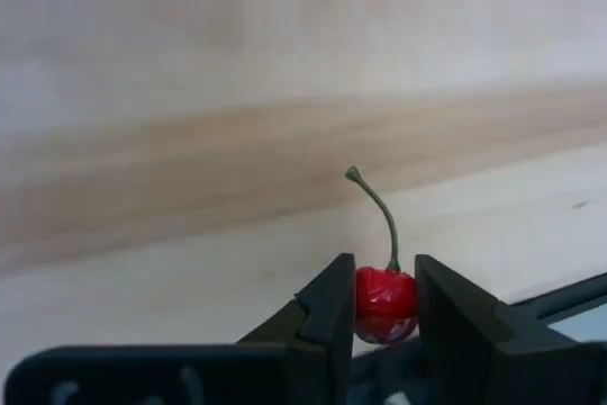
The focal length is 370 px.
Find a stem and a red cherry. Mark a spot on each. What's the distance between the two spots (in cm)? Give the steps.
Stem: at (359, 179), depth ≈ 12.4 cm
Red cherry: at (386, 297), depth ≈ 10.2 cm
Difference across the image ≈ 3.5 cm
Depth difference = 12.4 − 10.2 = 2.2 cm
Total distance = √(difference across the image² + depth difference²) = √(3.5² + 2.2²) = 4.1 cm
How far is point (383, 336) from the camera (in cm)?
10.2
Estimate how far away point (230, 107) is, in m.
0.103
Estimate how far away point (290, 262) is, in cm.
12.7
